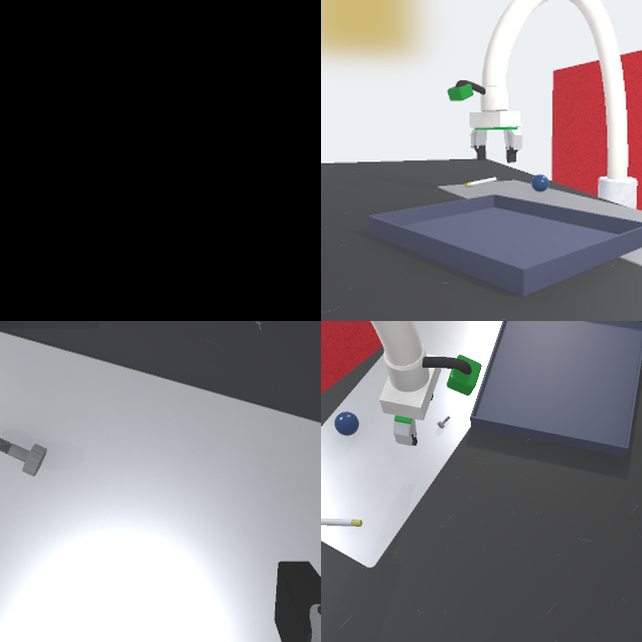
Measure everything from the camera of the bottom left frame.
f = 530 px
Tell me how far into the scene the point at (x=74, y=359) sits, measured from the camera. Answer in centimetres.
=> Depth: 20.1 centimetres.
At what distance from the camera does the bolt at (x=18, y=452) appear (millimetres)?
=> The bolt at (x=18, y=452) sits about 206 millimetres away.
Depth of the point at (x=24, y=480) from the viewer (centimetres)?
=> Estimated at 21.9 centimetres.
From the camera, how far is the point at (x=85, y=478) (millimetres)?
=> I'd say 217 millimetres.
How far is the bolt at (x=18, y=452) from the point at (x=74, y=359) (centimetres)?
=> It's about 4.1 centimetres.
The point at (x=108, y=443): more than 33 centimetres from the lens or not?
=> no
